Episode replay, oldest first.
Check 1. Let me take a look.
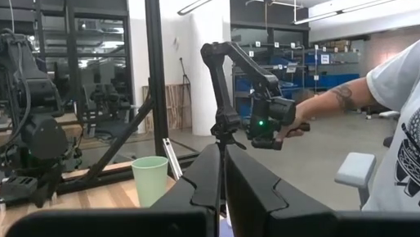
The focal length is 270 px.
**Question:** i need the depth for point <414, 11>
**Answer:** ~463cm.

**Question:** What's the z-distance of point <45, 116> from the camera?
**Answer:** ~50cm.

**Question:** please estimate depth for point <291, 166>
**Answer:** ~321cm.

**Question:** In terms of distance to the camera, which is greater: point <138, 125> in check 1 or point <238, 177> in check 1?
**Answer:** Point <138, 125> in check 1.

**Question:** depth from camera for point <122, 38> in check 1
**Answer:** ~432cm.

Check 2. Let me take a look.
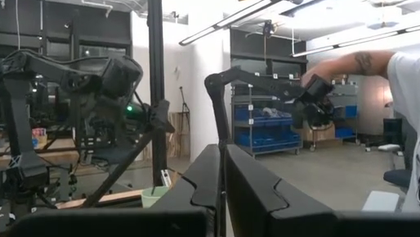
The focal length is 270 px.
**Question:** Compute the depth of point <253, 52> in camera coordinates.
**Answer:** ~537cm.

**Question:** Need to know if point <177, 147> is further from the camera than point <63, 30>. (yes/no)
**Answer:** Yes.

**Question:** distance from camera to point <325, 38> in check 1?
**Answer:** ~536cm.

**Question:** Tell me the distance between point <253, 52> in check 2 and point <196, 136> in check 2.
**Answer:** ~211cm.

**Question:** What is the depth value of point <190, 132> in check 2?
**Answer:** ~487cm.

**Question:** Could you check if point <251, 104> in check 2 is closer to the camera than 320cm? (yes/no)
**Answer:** No.

